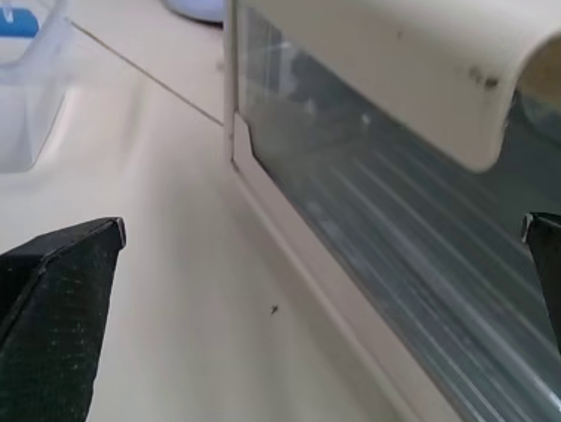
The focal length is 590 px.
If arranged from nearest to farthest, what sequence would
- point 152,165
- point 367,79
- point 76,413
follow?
point 76,413 → point 367,79 → point 152,165

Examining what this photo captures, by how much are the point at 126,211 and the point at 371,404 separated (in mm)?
172

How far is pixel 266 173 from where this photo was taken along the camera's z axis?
0.898 feet

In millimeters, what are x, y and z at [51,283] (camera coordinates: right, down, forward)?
(-29, 9, 75)

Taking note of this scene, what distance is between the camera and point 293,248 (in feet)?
0.852

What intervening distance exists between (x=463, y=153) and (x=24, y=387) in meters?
0.078

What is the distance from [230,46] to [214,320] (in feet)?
0.398

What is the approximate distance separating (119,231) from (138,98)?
361mm

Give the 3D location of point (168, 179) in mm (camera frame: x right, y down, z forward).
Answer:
(-66, -19, 351)

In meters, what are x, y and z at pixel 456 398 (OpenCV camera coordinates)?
(0.054, 0.058, 0.180)

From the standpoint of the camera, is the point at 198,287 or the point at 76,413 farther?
the point at 198,287

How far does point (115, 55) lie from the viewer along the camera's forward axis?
1.675 feet

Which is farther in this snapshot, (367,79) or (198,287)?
(198,287)

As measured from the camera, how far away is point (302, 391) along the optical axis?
229 millimetres

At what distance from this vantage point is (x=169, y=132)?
0.400 meters

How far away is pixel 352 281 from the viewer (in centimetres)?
22.3

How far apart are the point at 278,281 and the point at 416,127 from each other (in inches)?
6.69

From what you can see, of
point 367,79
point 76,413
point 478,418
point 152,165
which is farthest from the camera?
point 152,165

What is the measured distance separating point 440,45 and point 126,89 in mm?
387

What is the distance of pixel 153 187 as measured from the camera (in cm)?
34.3

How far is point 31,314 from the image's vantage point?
0.069 m

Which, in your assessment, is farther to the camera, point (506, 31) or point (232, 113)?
point (232, 113)

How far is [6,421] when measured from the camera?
0.063 m
